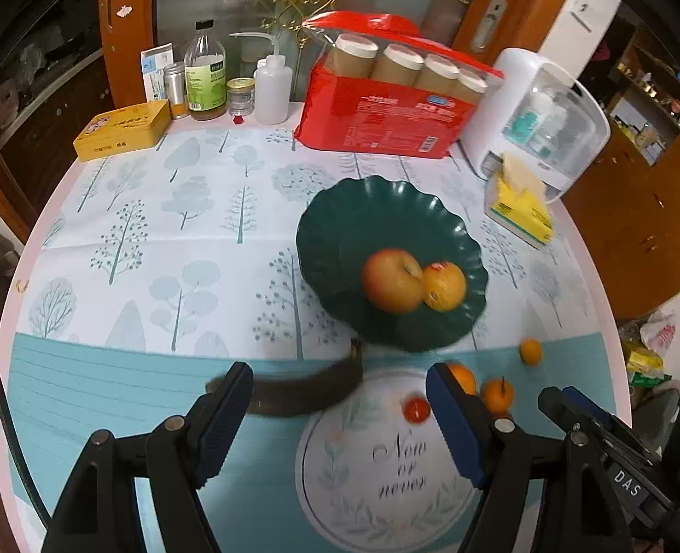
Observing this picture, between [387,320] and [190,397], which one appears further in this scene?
[387,320]

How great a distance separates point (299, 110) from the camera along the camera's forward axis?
1.581 feet

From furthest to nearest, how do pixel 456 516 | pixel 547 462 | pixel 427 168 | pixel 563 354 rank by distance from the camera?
pixel 427 168 → pixel 563 354 → pixel 456 516 → pixel 547 462

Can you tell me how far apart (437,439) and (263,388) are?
18.3 cm

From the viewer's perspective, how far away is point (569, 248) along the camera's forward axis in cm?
47.7

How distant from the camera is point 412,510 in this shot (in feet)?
0.66

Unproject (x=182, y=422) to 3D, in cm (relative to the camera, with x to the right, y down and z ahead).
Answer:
(-4.8, 4.3, 6.8)

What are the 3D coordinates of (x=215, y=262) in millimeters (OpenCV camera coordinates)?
(-136, -17, 291)

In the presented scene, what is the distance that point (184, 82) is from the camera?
0.36m

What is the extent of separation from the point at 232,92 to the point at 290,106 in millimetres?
126

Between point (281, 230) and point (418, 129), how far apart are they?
0.911ft

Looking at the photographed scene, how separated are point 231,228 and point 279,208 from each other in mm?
66

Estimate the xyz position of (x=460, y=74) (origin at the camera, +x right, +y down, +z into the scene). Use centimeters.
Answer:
(18.6, -31.5, 32.7)

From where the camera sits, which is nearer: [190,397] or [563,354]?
[190,397]

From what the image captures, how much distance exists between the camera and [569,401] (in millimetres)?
121

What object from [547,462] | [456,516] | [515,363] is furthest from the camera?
[515,363]

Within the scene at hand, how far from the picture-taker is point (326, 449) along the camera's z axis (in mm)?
222

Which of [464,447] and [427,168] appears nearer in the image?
[464,447]

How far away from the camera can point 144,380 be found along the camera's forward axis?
0.21m

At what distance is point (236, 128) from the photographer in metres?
0.42

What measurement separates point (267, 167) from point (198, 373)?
29.1 cm

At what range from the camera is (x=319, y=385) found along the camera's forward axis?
22.6 centimetres

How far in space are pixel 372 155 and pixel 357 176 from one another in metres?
0.07
